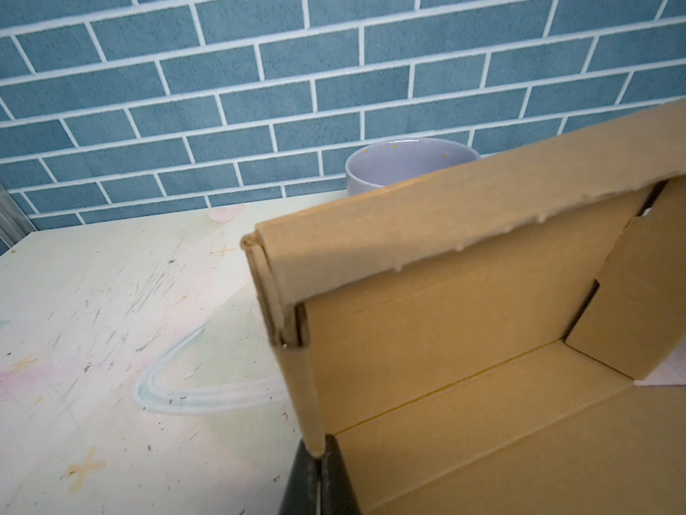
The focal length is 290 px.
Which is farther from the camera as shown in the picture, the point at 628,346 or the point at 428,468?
the point at 628,346

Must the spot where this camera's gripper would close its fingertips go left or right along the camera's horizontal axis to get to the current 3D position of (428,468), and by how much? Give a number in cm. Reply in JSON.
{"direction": "right", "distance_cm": 5.4}

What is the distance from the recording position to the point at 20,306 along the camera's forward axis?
0.281 meters

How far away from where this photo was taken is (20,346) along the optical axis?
0.776 feet

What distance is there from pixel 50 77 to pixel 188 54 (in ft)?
0.592

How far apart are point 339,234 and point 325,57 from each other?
37.7 cm

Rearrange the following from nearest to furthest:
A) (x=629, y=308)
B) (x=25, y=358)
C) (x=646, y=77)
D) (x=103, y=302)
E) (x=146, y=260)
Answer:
(x=629, y=308)
(x=25, y=358)
(x=103, y=302)
(x=146, y=260)
(x=646, y=77)

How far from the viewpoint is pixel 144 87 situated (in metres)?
0.368

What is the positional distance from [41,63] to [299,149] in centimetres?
32.8

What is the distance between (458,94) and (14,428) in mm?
555

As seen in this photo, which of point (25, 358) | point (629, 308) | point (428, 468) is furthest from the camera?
point (25, 358)

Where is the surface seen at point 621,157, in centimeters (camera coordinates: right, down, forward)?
(8.6, -2.9, 10.2)

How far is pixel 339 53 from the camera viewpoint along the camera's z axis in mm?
376

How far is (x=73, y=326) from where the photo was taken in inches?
9.95

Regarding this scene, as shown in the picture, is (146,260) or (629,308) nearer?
(629,308)

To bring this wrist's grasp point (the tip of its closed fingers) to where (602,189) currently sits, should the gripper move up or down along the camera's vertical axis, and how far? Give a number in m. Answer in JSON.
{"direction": "up", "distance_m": 0.075}

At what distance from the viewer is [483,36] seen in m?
0.387

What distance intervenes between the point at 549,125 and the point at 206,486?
56.4 cm

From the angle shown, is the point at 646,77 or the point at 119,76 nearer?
the point at 119,76

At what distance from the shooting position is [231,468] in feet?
0.513

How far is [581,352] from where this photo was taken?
19.8 cm

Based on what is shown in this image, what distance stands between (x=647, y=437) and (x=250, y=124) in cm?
46.2

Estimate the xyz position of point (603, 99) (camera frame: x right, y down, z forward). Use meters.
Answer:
(0.347, -0.197, 0.446)

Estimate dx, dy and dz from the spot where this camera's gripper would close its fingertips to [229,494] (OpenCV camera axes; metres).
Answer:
(-0.054, 0.065, 0.057)

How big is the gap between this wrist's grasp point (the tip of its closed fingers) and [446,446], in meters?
0.099

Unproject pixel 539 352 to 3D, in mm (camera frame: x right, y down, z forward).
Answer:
(127, 59, 197)

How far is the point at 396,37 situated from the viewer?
0.375 m
